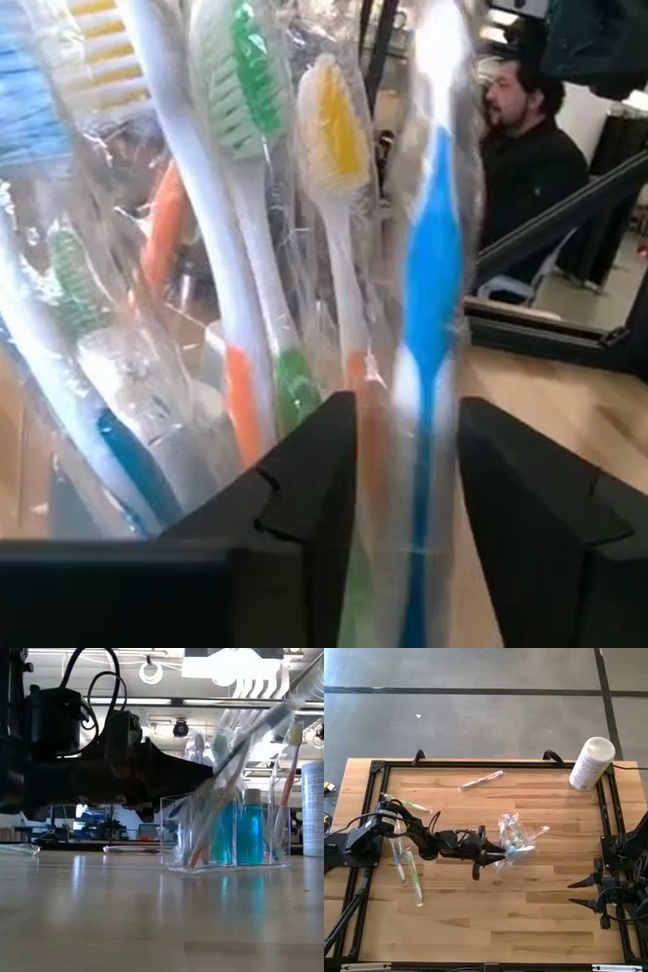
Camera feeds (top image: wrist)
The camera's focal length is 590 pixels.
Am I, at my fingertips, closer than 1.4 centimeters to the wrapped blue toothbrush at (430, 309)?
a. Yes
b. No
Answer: b.
